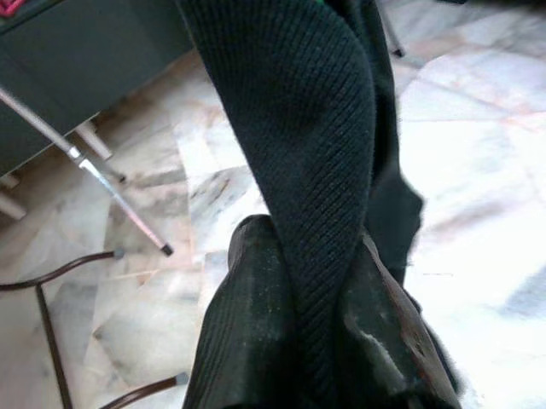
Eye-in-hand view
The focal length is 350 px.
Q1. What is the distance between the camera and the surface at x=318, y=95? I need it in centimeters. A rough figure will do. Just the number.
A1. 6

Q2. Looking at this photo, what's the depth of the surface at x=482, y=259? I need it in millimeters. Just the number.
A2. 752

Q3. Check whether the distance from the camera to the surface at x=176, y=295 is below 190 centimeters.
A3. Yes.

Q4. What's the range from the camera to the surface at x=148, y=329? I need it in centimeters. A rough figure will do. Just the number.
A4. 87

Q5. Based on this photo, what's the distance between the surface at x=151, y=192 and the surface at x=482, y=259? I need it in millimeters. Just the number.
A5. 961

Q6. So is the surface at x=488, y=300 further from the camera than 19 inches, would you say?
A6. Yes.

